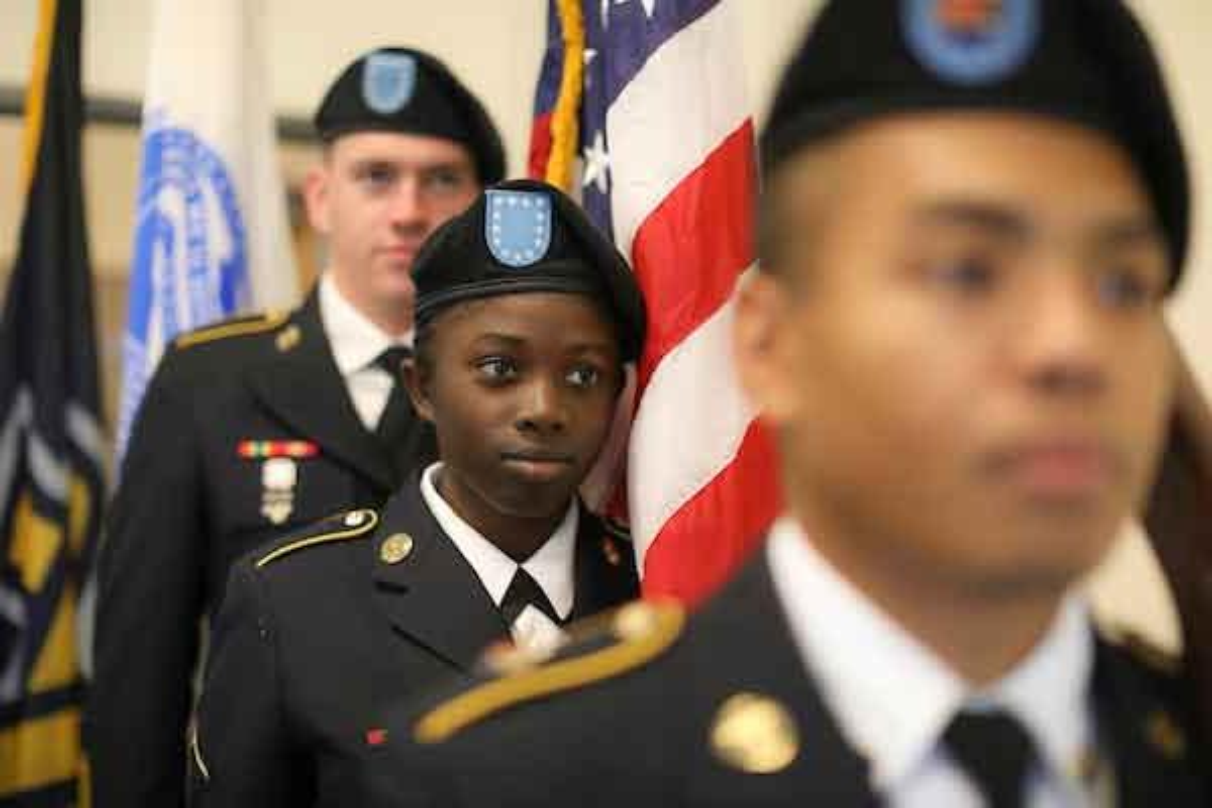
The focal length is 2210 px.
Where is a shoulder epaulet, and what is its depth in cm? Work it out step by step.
Pixel: (560, 665)
Edges: (415, 728), (683, 611)
Size in the image = √((683 - 415)² + (728 - 611)²) = 292 px
Actual size ≈ 14.6 cm
Depth = focal length · actual size / size in the image = 2210 · 14.6 / 292 = 110.5 cm
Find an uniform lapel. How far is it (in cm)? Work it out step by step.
Pixel: (318, 396)
Edges: (279, 330), (388, 489)
Size in the image = √((388 - 279)² + (489 - 330)²) = 193 px
Actual size ≈ 17.8 cm
Depth = focal length · actual size / size in the image = 2210 · 17.8 / 193 = 203.8 cm
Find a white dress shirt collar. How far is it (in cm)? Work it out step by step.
Pixel: (907, 667)
Edges: (782, 607), (1089, 736)
Size in the image = √((1089 - 782)² + (736 - 607)²) = 333 px
Actual size ≈ 15.7 cm
Depth = focal length · actual size / size in the image = 2210 · 15.7 / 333 = 104.2 cm
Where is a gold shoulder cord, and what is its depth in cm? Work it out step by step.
Pixel: (322, 538)
Edges: (255, 564), (376, 518)
Size in the image = √((376 - 255)² + (564 - 518)²) = 129 px
Actual size ≈ 9.8 cm
Depth = focal length · actual size / size in the image = 2210 · 9.8 / 129 = 167.9 cm
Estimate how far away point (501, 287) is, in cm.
158.9
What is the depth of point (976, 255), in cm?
98.3
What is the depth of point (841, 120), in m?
1.03
